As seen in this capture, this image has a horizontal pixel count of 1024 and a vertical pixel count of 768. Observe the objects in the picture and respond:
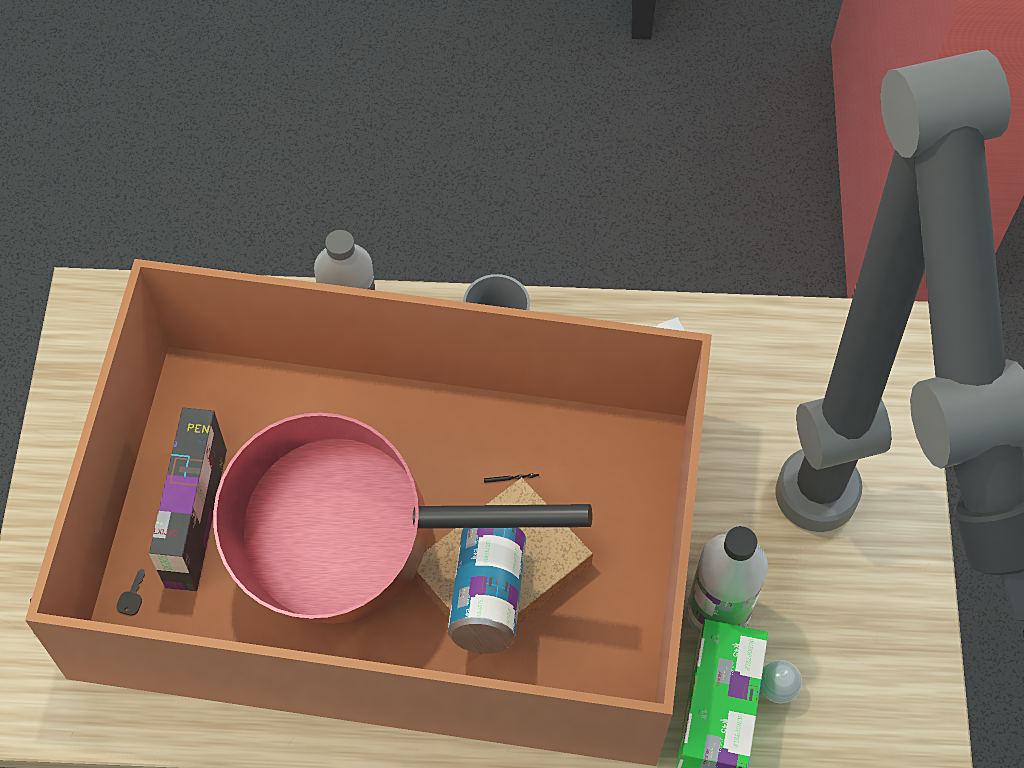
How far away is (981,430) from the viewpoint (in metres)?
1.219

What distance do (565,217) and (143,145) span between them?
2.551 feet

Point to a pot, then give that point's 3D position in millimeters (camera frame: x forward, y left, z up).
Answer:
(338,518), at (1719, 179, -139)

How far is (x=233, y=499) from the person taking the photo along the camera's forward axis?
5.478 ft

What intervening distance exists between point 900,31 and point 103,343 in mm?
1333

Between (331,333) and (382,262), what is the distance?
1.129m

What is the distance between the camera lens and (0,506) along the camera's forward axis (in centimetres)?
267.5

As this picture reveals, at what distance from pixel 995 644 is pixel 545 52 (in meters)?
1.351

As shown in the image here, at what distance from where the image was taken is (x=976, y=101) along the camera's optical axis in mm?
1216

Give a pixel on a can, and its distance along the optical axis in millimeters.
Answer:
(487, 589), 1612 millimeters

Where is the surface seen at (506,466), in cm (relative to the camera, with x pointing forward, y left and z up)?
(180.1, 0.6, -8.9)

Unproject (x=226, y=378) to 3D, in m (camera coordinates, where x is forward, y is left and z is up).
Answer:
(1.849, 0.317, 0.006)

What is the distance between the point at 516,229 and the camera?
2.939 metres

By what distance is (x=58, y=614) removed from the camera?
1.605 m

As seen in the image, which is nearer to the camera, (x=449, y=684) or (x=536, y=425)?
(x=449, y=684)

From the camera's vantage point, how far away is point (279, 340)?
5.959 ft

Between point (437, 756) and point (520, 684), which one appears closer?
point (520, 684)

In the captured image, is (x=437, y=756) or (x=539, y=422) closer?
(x=437, y=756)

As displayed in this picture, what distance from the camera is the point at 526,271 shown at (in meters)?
2.897
